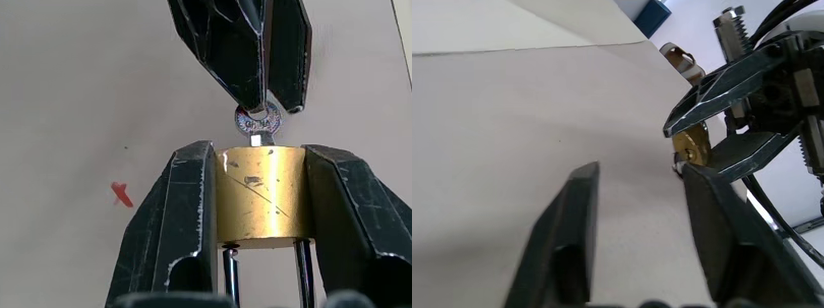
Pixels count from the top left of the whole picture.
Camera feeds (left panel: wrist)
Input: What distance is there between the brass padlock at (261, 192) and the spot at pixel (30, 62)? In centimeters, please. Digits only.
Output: 17.6
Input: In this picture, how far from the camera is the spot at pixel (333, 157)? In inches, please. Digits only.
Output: 3.5
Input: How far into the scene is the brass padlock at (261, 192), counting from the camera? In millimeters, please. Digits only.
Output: 97
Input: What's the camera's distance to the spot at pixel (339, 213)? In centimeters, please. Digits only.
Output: 7.5
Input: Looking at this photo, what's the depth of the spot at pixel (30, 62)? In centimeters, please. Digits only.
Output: 22.2
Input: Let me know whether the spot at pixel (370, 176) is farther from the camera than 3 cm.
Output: yes
